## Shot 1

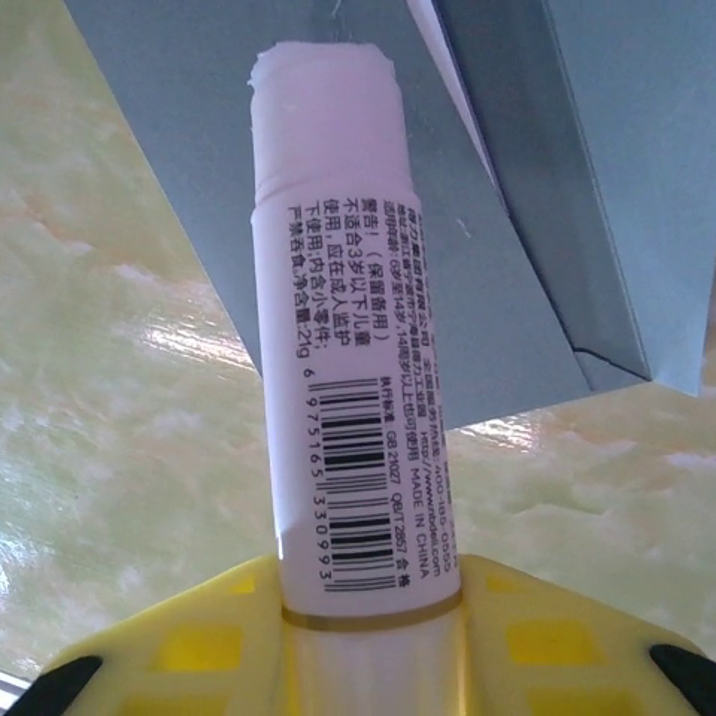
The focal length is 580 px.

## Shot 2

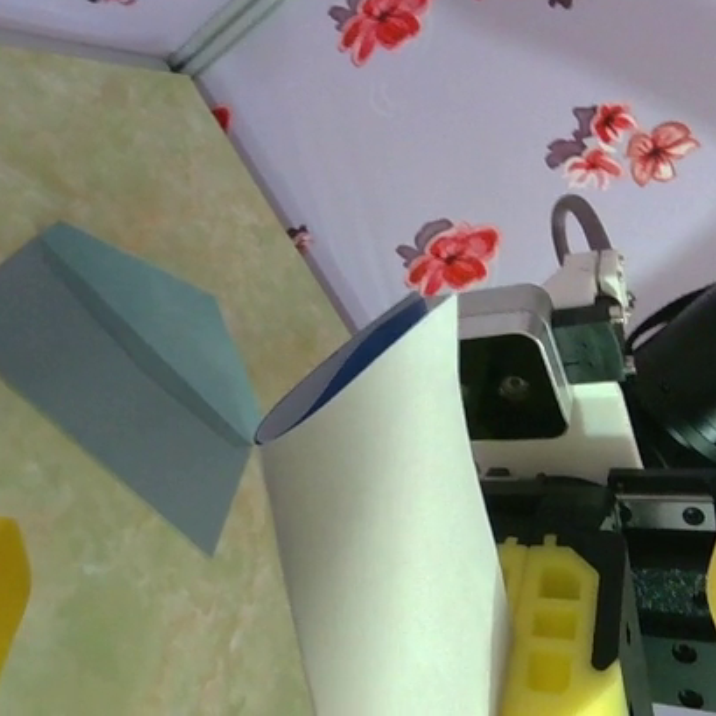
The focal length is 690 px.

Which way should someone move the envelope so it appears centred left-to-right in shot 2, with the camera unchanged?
right
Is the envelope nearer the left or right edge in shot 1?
right
